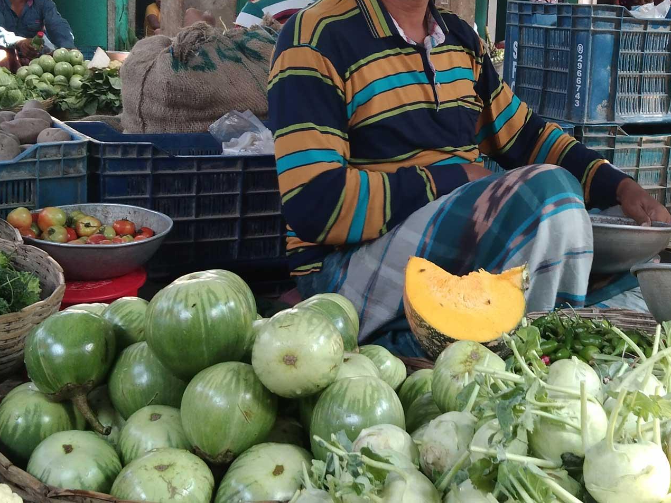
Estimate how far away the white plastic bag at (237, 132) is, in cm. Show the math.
Endpoints: (209, 132), (271, 132)
Actual span ~ 25.5 cm
Apparent span = 271 - 209 = 62 px
Focal length ~ 900 px
Distance = focal length * actual span / apparent span = 900 * 25.5 / 62 = 370.2 cm
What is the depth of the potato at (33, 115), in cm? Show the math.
Endpoints: (16, 114), (52, 119)
Actual span ~ 15.1 cm
Apparent span = sqrt((52 - 16)**2 + (119 - 114)**2) = 36 px
Distance = focal length * actual span / apparent span = 900 * 15.1 / 36 = 377.5 cm
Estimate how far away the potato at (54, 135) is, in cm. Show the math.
Endpoints: (36, 139), (71, 137)
Actual span ~ 13.2 cm
Apparent span = sqrt((71 - 36)**2 + (139 - 137)**2) = 35 px
Distance = focal length * actual span / apparent span = 900 * 13.2 / 35 = 339.4 cm
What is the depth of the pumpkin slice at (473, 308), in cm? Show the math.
Endpoints: (404, 308), (525, 308)
Actual span ~ 25.9 cm
Apparent span = 525 - 404 = 121 px
Distance = focal length * actual span / apparent span = 900 * 25.9 / 121 = 192.6 cm
